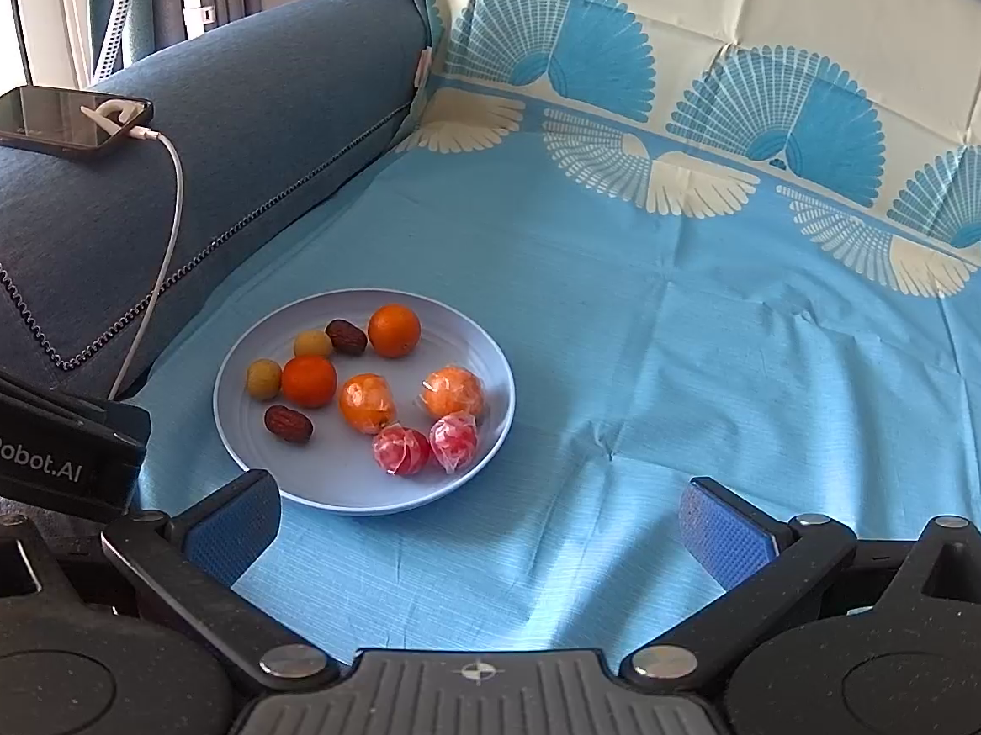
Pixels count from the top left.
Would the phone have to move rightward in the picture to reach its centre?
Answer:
yes
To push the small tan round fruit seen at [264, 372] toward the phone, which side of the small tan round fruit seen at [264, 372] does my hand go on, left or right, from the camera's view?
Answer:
right
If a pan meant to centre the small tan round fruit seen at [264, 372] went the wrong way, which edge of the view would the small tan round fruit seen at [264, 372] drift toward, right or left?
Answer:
left
